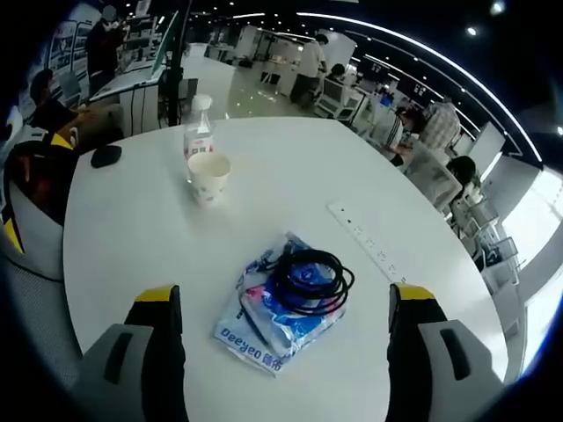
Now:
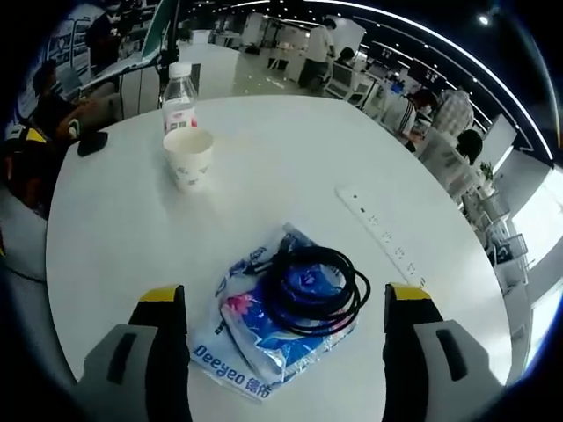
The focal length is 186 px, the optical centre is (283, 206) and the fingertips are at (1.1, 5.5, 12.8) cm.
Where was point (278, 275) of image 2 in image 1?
[284, 271]
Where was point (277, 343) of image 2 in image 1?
[287, 320]
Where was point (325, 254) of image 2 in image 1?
[319, 255]
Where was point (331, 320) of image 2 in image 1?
[327, 302]
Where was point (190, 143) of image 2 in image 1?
[211, 167]
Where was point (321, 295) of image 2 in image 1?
[318, 284]
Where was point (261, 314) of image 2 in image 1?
[273, 300]
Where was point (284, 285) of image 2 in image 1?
[289, 277]
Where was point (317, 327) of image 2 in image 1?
[316, 308]
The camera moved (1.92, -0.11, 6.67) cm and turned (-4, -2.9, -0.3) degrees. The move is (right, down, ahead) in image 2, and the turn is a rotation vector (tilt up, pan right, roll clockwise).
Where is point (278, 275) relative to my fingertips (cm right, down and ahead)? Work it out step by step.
Same point in image 1: (284, 271)
Lens distortion: small
Without the rotation = (284, 271) rotated by (4, 2.9, 0.3) degrees = (293, 257)
Disparity in y = 257 − 275 = -18 px
Pixels from centre = 257 − 206 = 51 px
Depth = (focal length × move down − pixels from centre × move ahead) / disparity = (186 × (-0.11) − 51 × 6.67) / (-18) = (-20.46 − 340.17) / (-18) = -360.63 / (-18) = 20.0 cm
Right of the camera ≈ -0.6 cm
Down from the camera ≈ 7.7 cm
From the fingertips = (right, down, depth) − fingertips = (-0.6, 7.7, 20.0) − (1.1, 5.5, 12.8) = (-1.7, 2.2, 7.2) cm
Is that point where the fingertips would close? no
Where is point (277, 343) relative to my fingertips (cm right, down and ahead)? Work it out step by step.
Same point in image 1: (287, 320)
Lens distortion: too large to triangulate
Depth by eye ≈ 13.8 cm
Right of the camera ≈ -0.6 cm
Down from the camera ≈ 12.6 cm
From the fingertips = (right, down, depth) − fingertips = (-0.6, 12.6, 13.8) − (1.1, 5.5, 12.8) = (-1.7, 7.1, 1.0) cm
Is that point where the fingertips would close? no
